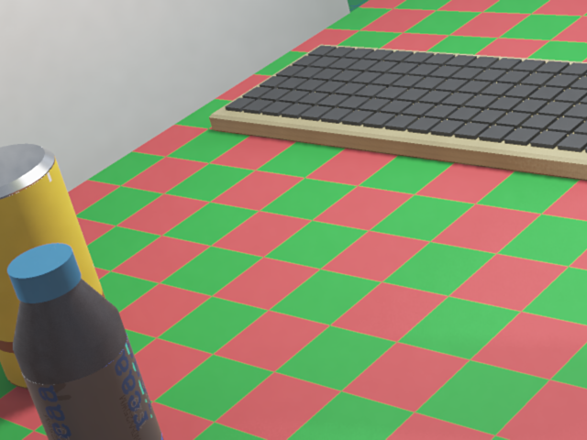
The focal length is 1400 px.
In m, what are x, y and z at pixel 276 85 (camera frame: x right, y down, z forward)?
(-0.013, -0.100, 1.042)

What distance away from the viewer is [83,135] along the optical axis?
46.32 inches

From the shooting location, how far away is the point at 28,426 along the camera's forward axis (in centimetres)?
73.4

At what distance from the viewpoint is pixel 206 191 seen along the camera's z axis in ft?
3.100

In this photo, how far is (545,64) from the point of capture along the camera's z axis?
949 millimetres

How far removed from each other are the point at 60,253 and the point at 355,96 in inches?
15.86

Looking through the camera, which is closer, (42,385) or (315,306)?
(42,385)

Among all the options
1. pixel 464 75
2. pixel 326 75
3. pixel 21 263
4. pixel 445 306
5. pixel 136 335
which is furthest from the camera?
pixel 326 75

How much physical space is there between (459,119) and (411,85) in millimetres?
80

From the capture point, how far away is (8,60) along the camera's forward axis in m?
1.112

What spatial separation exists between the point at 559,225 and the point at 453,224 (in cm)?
6.4

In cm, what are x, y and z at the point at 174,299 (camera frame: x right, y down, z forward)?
(-6.9, 4.6, 82.0)

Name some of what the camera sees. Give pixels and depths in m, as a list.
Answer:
- keyboard (460, 111): 0.915 m
- bottle (76, 353): 0.614 m

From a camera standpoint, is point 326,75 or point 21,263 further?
point 326,75

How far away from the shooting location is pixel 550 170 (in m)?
0.836

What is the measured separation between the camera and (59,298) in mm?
615

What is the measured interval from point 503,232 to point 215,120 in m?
0.303

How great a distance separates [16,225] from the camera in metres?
0.715
